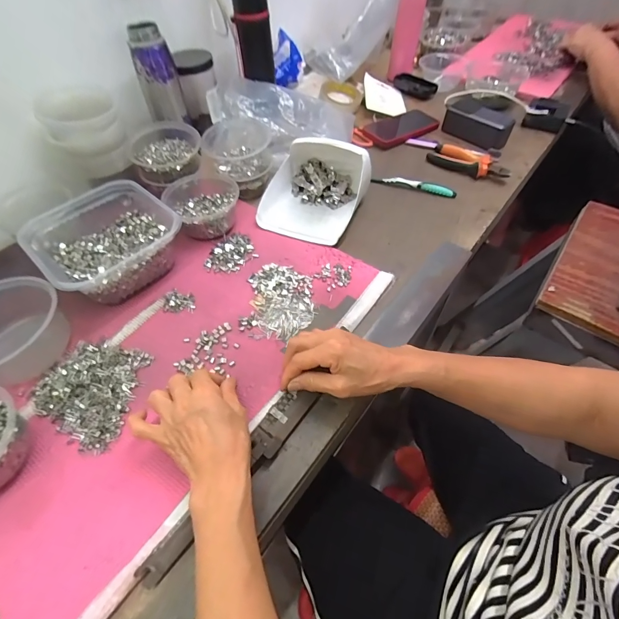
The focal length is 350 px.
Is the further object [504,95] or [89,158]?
[504,95]

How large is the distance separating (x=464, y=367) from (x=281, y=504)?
0.23 m

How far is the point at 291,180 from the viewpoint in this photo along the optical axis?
627 mm

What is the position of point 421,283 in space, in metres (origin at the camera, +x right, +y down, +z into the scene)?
(0.159, -0.037, 0.499)

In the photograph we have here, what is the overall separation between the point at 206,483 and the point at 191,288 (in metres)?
0.28

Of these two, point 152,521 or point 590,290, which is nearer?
point 152,521

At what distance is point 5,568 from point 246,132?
0.67 metres

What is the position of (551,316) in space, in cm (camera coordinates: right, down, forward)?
(36.7, 1.1, 53.0)

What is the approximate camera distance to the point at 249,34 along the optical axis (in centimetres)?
66.3

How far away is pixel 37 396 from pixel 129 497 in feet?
0.56

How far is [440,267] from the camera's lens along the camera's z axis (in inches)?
20.25

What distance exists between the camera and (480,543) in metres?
0.39

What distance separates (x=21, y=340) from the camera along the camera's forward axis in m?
0.44

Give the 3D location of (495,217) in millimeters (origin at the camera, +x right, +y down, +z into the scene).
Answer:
(314, -156, 590)

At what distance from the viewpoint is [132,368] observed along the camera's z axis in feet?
1.39

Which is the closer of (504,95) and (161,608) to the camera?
(161,608)

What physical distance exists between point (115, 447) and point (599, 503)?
1.434 feet

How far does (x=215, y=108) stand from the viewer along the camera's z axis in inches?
27.50

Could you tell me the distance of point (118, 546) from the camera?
321 mm

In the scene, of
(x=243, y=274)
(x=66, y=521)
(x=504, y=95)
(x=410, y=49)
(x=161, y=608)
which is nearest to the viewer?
(x=161, y=608)

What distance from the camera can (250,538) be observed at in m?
0.28

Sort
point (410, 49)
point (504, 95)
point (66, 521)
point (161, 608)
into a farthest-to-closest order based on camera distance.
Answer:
point (410, 49)
point (504, 95)
point (66, 521)
point (161, 608)

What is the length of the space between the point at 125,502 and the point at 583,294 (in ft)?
2.16
